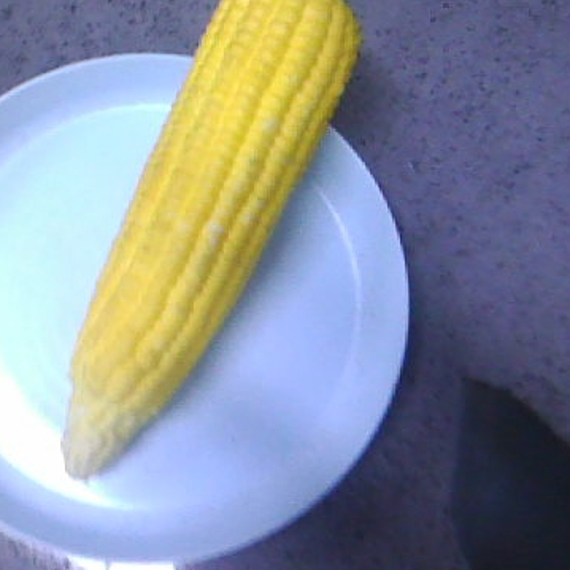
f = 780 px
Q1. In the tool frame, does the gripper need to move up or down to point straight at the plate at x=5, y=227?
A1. Down.

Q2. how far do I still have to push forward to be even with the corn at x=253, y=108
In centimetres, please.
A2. 14.2cm.

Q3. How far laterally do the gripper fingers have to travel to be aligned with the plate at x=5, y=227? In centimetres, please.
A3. 7.6cm to the left.

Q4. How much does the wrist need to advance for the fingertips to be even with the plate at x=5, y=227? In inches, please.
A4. 7.2in.

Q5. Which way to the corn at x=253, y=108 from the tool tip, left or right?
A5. Right.

